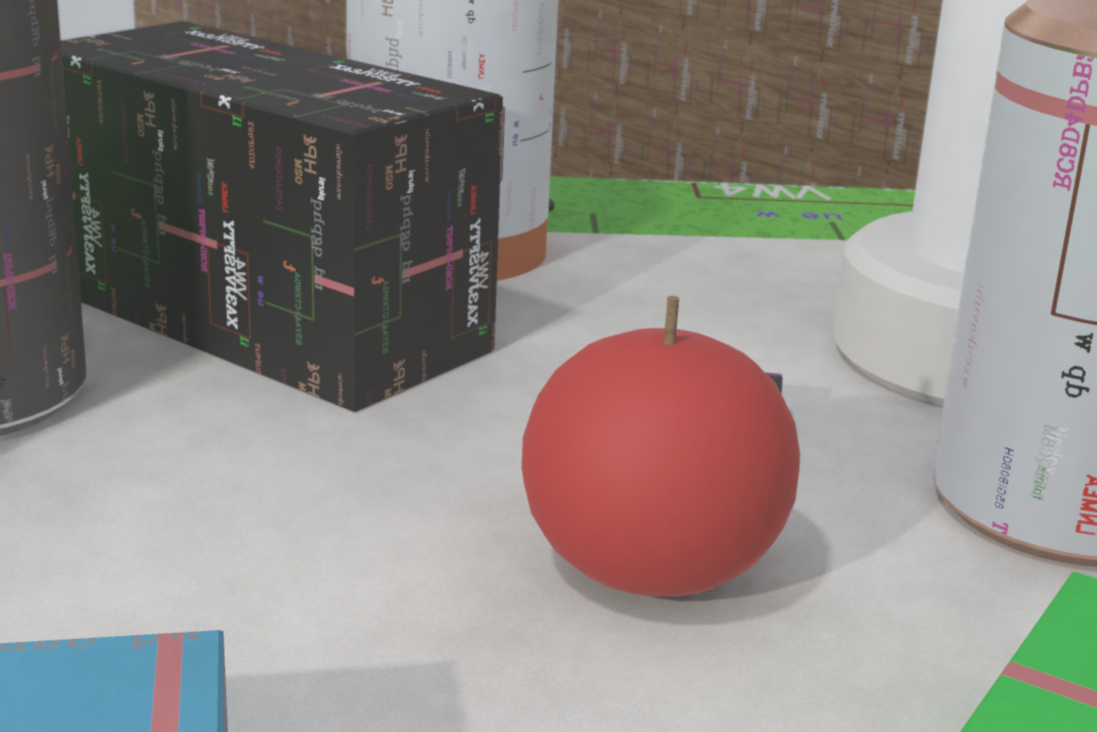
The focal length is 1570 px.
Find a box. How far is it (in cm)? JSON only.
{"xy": [285, 206], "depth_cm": 41.5}
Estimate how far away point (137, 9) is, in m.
5.128
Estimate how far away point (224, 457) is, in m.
0.396
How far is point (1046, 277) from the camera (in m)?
0.342
